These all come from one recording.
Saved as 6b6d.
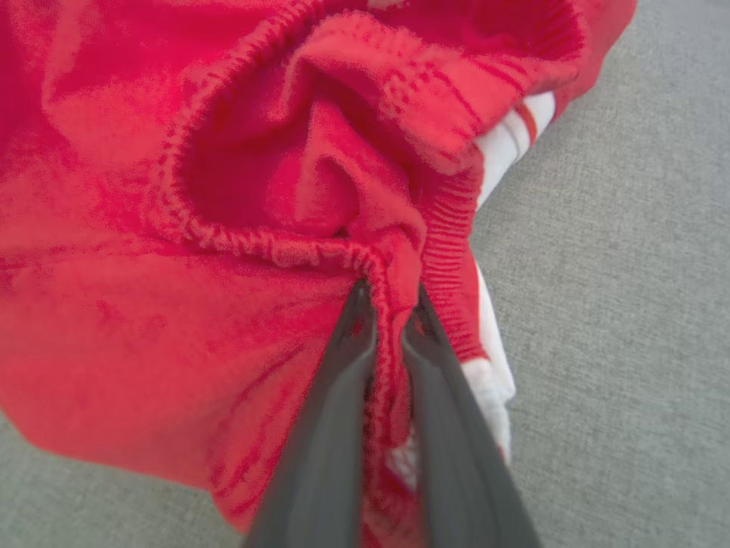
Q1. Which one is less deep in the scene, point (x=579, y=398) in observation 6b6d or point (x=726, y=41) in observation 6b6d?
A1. point (x=579, y=398) in observation 6b6d

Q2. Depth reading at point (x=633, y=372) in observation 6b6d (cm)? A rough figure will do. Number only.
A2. 12

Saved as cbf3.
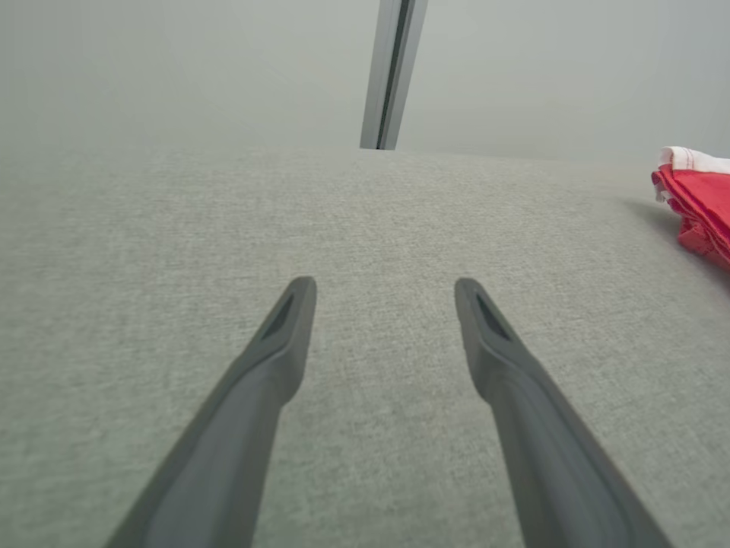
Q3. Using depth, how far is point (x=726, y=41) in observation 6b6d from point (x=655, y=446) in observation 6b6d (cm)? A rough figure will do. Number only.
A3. 20

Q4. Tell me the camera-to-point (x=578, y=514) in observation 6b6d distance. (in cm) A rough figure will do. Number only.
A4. 11

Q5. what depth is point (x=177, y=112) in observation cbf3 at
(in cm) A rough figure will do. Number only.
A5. 52

